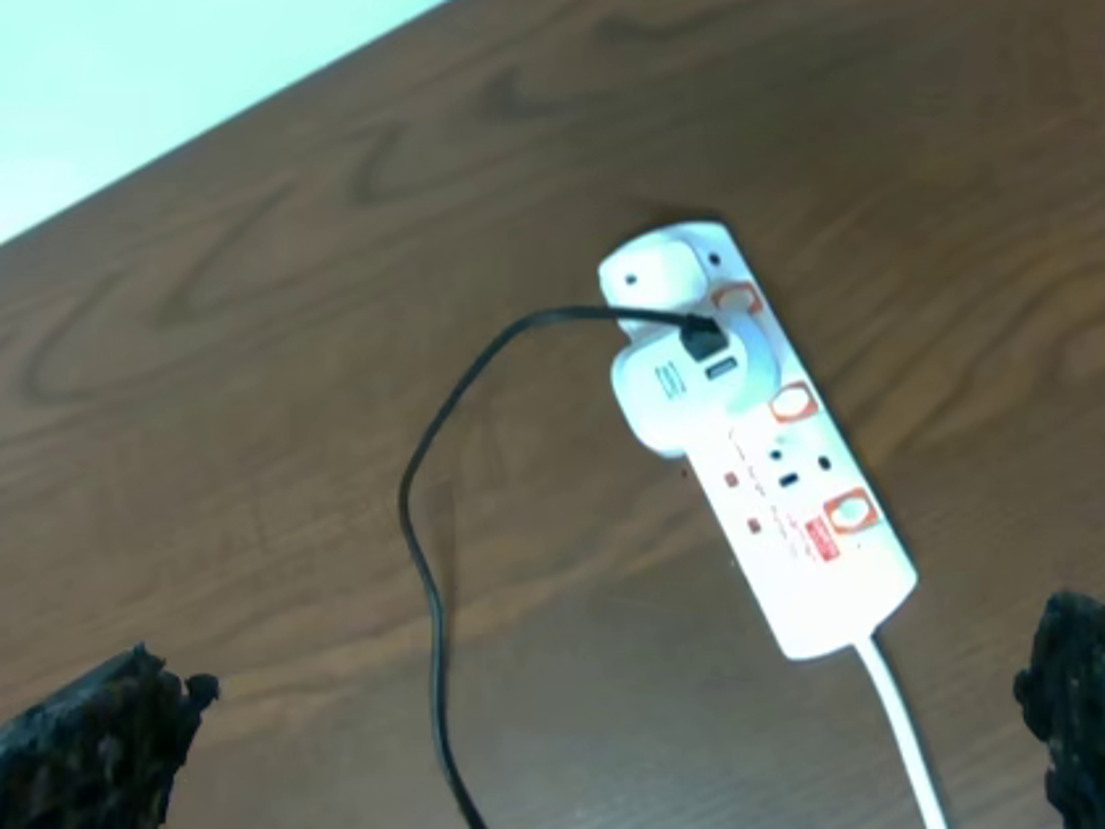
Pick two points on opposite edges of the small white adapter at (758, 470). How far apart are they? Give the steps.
Real span ≈ 28.5 cm
Edges: (631, 241), (943, 805)
Apparent span = sqrt((943 - 631)^2 + (805 - 241)^2) = 645 px
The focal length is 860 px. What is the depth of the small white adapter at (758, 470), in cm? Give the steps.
Distance = focal length * real span / apparent span = 860 * 28.5 / 645 = 38.0 cm
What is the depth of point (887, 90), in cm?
44.0
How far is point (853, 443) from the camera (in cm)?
40.2
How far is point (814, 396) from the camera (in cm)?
39.0
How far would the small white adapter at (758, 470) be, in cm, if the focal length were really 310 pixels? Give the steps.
Distance = focal length * real span / apparent span = 310 * 28.5 / 645 = 13.7 cm
